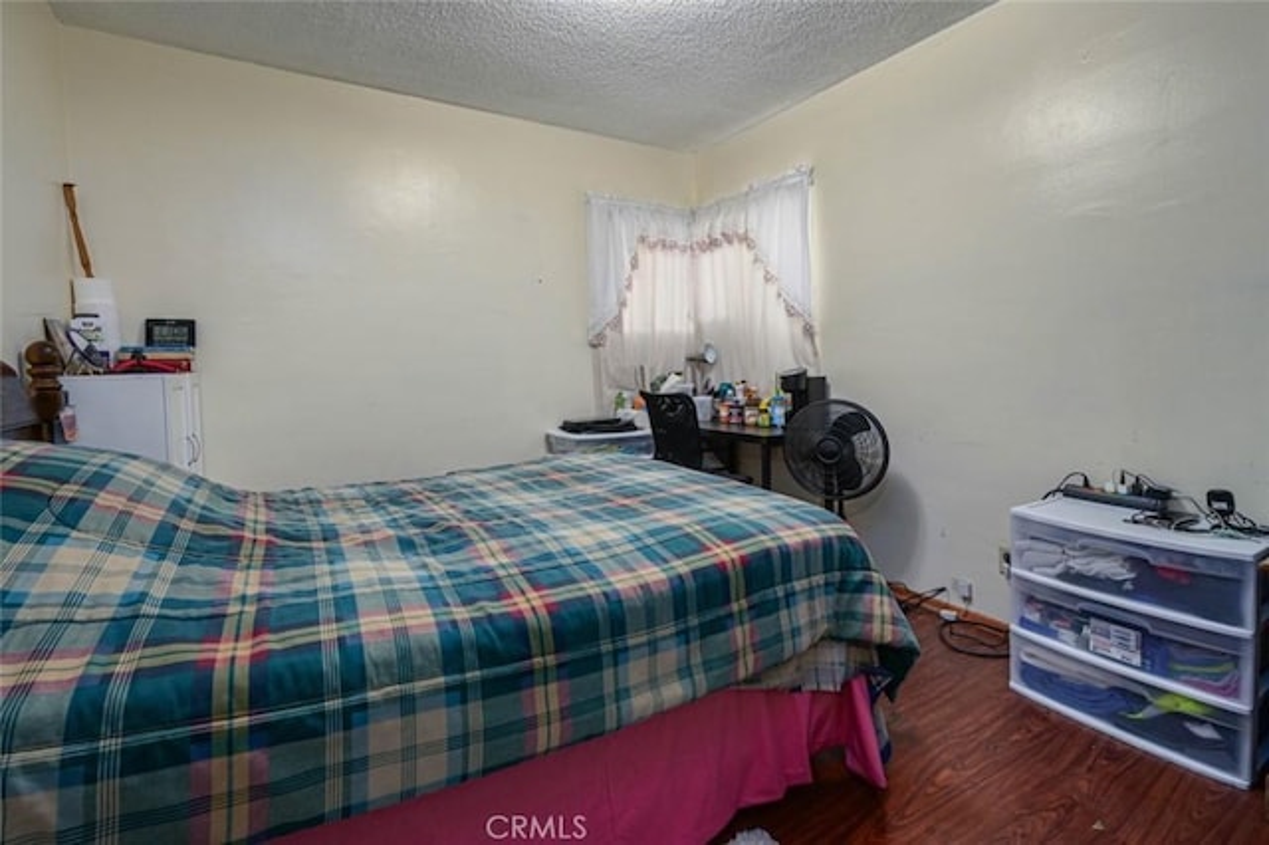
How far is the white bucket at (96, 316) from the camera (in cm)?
232.4
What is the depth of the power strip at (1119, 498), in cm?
198.8
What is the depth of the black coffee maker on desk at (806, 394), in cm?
308.5
